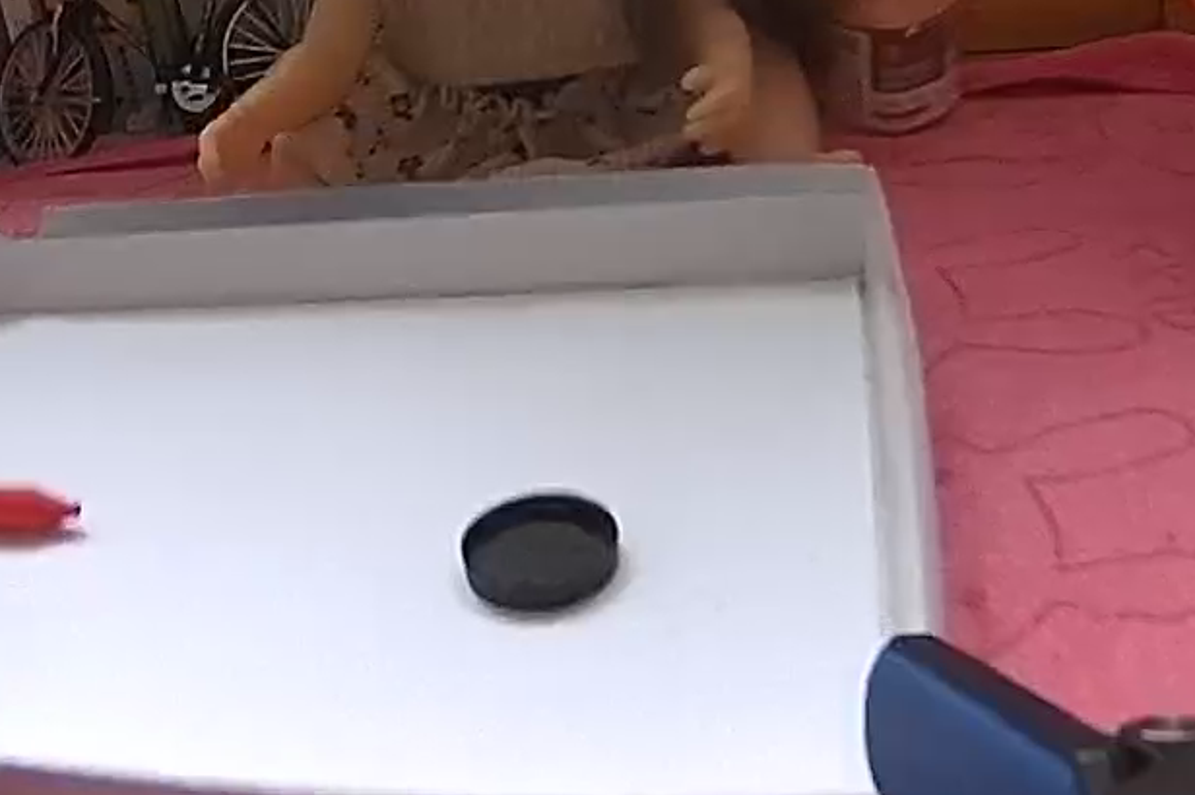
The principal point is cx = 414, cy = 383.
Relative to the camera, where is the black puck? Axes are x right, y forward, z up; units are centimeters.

(2.4, 30.3, -5.7)

